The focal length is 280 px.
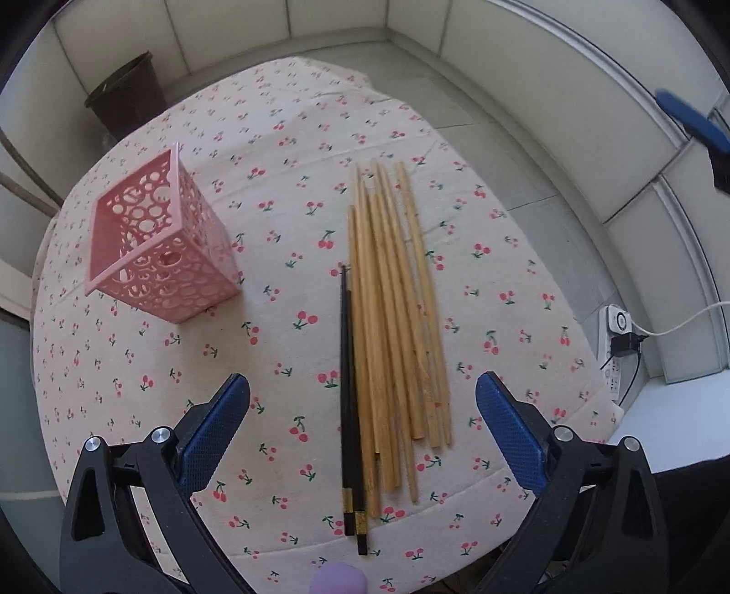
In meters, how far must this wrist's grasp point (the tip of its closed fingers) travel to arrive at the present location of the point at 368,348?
0.05

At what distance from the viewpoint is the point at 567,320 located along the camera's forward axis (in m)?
0.19

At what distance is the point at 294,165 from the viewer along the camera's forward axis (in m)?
0.24

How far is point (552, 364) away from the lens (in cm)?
17.8

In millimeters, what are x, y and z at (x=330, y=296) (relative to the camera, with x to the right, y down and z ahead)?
(-24, -1, 194)

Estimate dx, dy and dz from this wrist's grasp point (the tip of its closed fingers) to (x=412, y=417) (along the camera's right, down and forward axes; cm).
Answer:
(3.0, 4.0, 3.3)

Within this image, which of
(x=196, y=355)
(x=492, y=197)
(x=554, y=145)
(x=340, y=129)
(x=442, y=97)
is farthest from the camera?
(x=442, y=97)

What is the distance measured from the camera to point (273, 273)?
0.20 metres

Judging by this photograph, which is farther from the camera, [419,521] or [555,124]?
[555,124]

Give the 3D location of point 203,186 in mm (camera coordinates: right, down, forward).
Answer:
(-160, -110, 229)

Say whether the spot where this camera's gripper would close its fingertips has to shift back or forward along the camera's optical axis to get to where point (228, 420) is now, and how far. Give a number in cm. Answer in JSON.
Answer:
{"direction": "back", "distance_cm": 4.4}

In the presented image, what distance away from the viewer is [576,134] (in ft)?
1.34

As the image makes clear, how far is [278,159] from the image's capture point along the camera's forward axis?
0.782 ft

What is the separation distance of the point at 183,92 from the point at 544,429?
1284 mm

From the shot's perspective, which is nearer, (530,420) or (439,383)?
(530,420)

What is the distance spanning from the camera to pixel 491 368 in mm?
178

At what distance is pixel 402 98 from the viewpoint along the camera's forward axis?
694 mm

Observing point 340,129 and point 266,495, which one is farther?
point 340,129

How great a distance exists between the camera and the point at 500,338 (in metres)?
0.19

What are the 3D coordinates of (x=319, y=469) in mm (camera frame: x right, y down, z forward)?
(-29, 109, 154)

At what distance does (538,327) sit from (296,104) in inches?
13.30

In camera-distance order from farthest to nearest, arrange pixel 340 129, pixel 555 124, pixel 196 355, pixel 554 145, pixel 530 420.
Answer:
1. pixel 554 145
2. pixel 555 124
3. pixel 340 129
4. pixel 196 355
5. pixel 530 420

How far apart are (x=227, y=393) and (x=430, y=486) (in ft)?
0.46

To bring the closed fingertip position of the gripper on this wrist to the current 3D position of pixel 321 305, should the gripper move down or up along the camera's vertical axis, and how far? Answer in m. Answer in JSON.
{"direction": "up", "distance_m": 0.030}

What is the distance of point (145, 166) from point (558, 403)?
0.34m

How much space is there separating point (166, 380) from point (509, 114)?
88.6 cm

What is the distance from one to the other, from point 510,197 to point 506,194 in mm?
11
